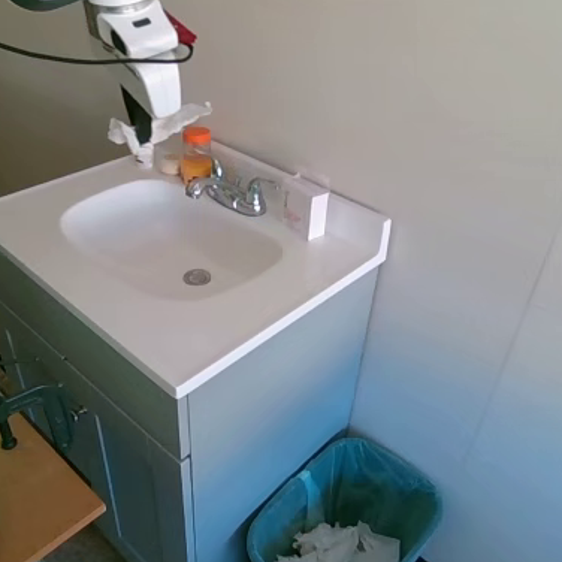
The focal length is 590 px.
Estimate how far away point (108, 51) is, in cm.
77.4
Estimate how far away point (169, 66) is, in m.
0.703
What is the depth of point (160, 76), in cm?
70.2
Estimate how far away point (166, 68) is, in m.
0.702
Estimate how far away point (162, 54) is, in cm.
69.9
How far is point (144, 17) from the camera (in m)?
0.690
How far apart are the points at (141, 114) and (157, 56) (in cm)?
13.2
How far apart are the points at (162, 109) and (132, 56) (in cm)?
7.5
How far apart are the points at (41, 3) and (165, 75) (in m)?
0.152
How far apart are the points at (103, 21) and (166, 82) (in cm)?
9.7
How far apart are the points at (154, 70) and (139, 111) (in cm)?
12.3
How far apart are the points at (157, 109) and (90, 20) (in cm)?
12.8
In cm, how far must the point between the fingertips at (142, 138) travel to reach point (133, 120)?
4.2
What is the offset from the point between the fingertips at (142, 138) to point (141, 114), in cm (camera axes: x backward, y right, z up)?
4.9, 0.8, 2.1
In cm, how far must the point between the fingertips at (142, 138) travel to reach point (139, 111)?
6.0
